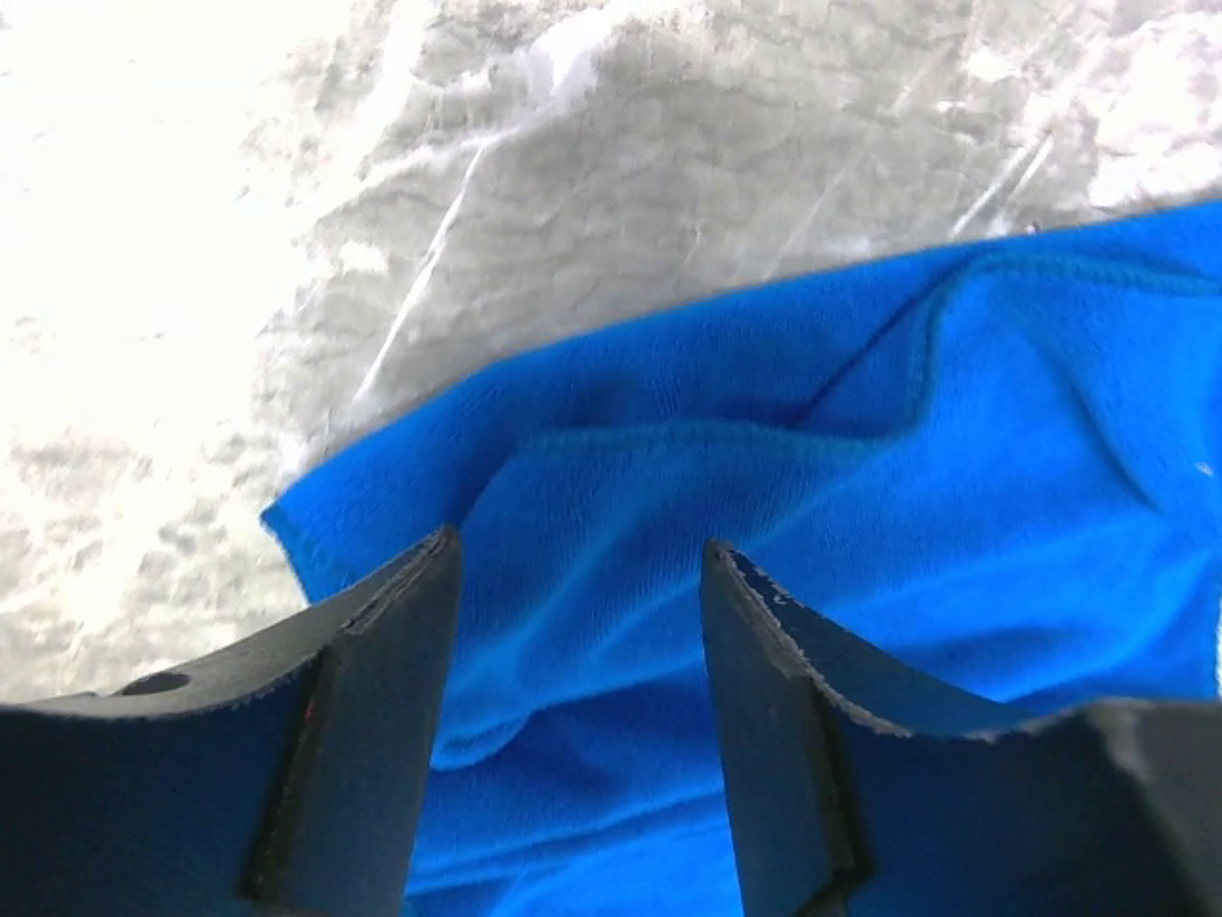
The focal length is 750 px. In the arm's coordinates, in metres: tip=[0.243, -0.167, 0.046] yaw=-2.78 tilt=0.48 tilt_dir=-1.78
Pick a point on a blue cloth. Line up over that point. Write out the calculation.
Blue cloth: at (961, 444)
Going straight down, the gripper lands at: (563, 515)
Error right in the picture ≈ 0.109 m
Error up in the picture ≈ -0.001 m
Picture right, in the arm's axes = (cos(yaw), sin(yaw)) = (cos(-2.78), sin(-2.78)) = (-0.935, -0.354)
Picture up, in the arm's axes = (-sin(yaw), cos(yaw)) = (0.354, -0.935)
Move = error right × picture right + error up × picture up = 0.109 × (-0.935, -0.354) + (-0.001) × (0.354, -0.935) = (-0.102, -0.038) m
Goal = tip + move = (0.243, -0.167) + (-0.102, -0.038) = (0.141, -0.205) m
Length of the move = √((-0.102)² + (-0.038)²) = 0.109 m
Lined up before moving (within 0.02 m)? 0.109 ≥ 0.02, so no
